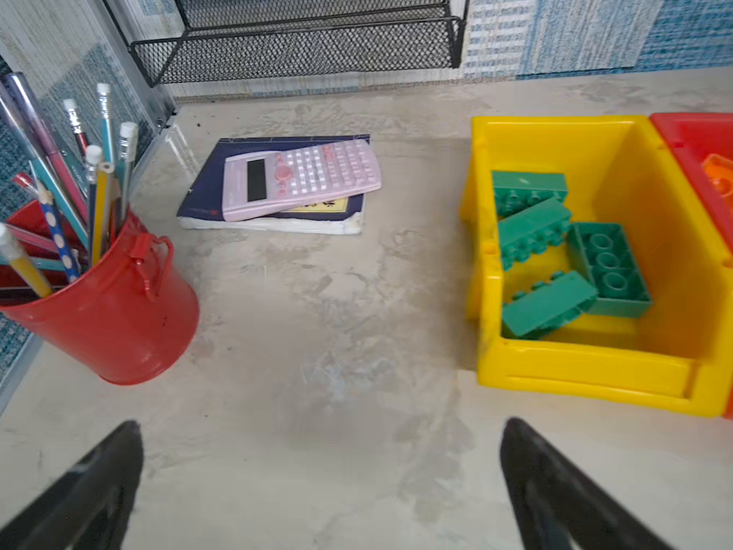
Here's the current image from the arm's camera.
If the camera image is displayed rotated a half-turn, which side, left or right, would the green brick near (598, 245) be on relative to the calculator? left
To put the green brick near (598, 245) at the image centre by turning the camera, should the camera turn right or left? right
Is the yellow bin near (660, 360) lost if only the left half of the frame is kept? yes
